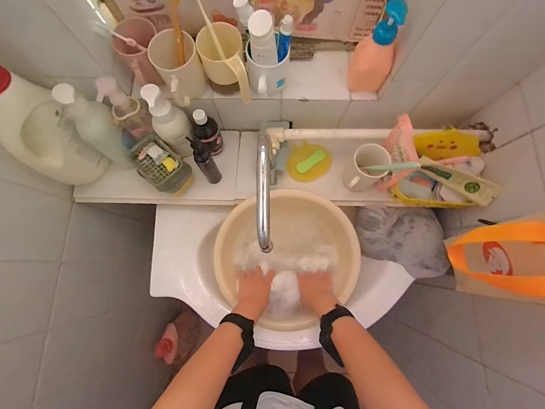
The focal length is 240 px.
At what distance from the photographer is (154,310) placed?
0.954m

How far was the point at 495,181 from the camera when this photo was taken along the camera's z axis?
0.500m

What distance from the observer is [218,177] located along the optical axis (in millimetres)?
591

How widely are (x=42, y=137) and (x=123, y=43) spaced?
0.234 m

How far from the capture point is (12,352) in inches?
19.06

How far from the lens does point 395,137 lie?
502mm

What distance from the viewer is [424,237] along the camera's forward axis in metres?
0.568

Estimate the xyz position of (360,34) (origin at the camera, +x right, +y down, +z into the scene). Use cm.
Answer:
(18.0, -34.7, 50.1)

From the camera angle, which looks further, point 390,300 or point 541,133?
point 390,300

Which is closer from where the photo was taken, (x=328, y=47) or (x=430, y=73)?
(x=430, y=73)

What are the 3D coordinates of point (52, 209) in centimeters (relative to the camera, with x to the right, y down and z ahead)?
(-51.3, 1.1, 57.0)

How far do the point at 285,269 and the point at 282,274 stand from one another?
34 millimetres

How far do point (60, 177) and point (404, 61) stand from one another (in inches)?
28.21

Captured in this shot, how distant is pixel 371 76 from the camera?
18.85 inches

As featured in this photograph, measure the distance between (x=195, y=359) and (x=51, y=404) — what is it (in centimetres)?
52.7

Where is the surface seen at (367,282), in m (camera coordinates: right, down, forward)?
(0.231, 0.189, 0.596)

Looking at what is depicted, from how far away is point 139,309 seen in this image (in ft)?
2.871

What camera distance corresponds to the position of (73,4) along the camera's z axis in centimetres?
39.5

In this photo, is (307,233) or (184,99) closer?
(184,99)

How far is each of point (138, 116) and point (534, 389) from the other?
913 millimetres

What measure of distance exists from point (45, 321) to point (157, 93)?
0.564 meters
